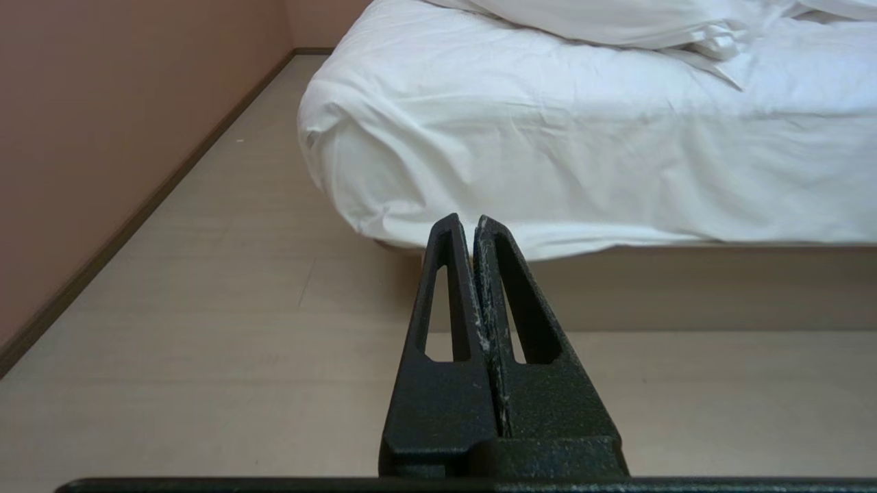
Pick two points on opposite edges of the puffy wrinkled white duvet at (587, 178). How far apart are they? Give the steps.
Actual span: about 33.0 cm
Opposite edges: (584, 252), (593, 46)
Span in the image = sqrt((593 - 584)^2 + (252 - 46)^2) = 206 px
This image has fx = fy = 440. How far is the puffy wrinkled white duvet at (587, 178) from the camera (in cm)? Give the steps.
Depth = focal length * actual span / span in the image = 440 * 33.0 / 206 = 70.5 cm
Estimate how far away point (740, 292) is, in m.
0.91
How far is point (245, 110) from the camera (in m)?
1.96
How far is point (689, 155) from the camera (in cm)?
66.1
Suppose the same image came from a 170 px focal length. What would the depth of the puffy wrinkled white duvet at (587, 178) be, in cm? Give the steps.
Depth = focal length * actual span / span in the image = 170 * 33.0 / 206 = 27.2 cm
